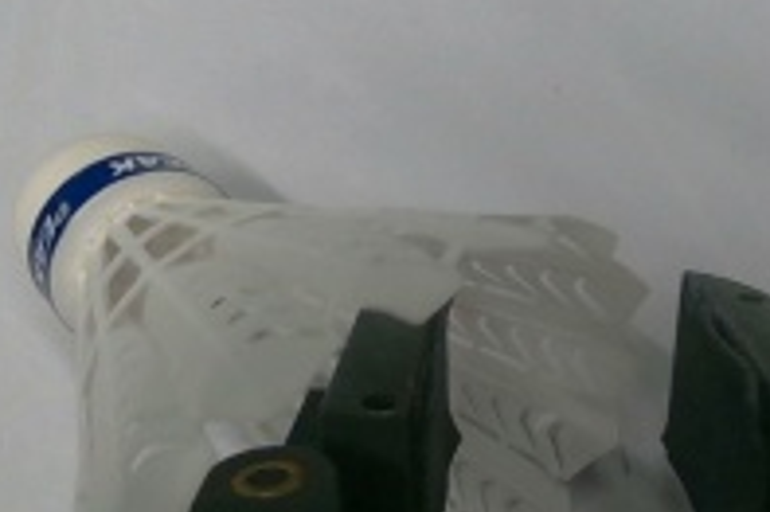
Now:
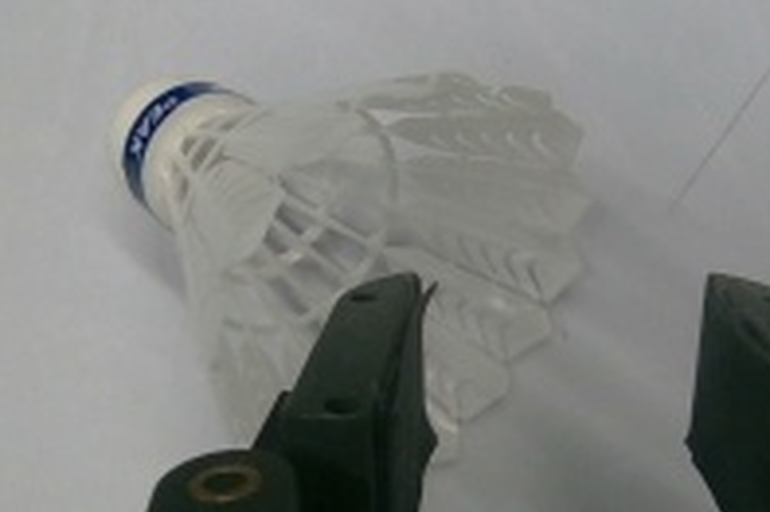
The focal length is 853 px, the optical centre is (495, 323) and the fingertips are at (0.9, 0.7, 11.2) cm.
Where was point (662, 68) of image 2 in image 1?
[758, 109]
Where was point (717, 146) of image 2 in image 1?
out of view
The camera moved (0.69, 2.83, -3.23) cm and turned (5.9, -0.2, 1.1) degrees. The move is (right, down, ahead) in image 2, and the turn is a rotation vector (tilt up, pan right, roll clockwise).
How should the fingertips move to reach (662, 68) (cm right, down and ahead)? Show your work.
Match in image 1: (758, 109)
Lens distortion: small
Without the rotation = (758, 109) rotated by (-5.9, 0.2, -1.1) degrees = (753, 195)
Disparity in y = 195 - 68 = 127 px
Pixels from centre = 195 - 323 = -128 px
Depth = (focal length · move down - pixels from centre · move ahead) / disparity = (853 · 2.83 - (-128) · (-3.23)) / 127 = (2413.99 - 413.44) / 127 = 2000.55 / 127 = 15.8 cm
Right of the camera = (x - centre x) · depth / focal length = (662 - 495) · 15.8 / 853 = 3.1 cm
Down from the camera = (y - centre y) · depth / focal length = (68 - 323) · 15.8 / 853 = -4.7 cm
From the fingertips = (right, down, depth) - fingertips = (3.1, -4.7, 15.8) - (0.9, 0.7, 11.2) = (2.2, -5.4, 4.6) cm
If I closed now, would that point be between the fingertips? no
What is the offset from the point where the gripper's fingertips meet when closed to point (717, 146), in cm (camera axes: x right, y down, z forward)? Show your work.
Match in image 1: out of view, so can't triangulate
Depth ≈ 15.0 cm
Right of the camera = (x - centre x) · depth / focal length = (717 - 495) · 15.0 / 853 = 3.9 cm
Down from the camera = (y - centre y) · depth / focal length = (146 - 323) · 15.0 / 853 = -3.1 cm
From the fingertips = (right, down, depth) - fingertips = (3.9, -3.1, 15.0) - (0.9, 0.7, 11.2) = (3.0, -3.8, 3.8) cm
If I closed now, would that point be between the fingertips? no
